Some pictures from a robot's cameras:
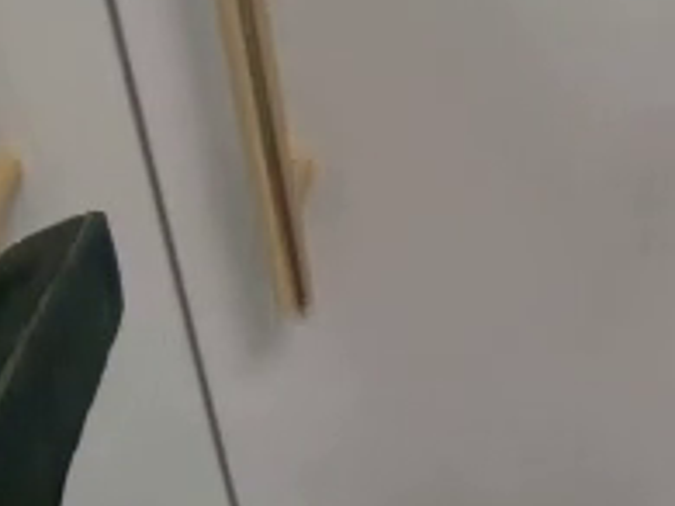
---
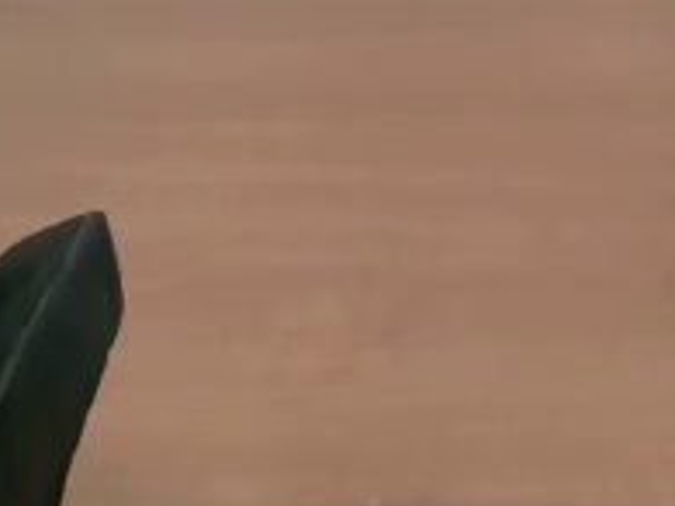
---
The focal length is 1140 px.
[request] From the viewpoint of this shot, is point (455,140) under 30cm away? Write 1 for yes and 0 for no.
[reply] 0
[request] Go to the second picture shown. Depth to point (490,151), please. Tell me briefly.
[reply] Maybe 53.2cm.
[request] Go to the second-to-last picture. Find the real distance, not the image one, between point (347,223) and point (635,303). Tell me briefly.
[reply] Close to 8.5cm.
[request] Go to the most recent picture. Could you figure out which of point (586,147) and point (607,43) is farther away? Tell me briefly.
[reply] Probably point (607,43).
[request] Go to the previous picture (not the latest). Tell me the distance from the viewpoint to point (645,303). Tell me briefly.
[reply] Close to 31.2cm.
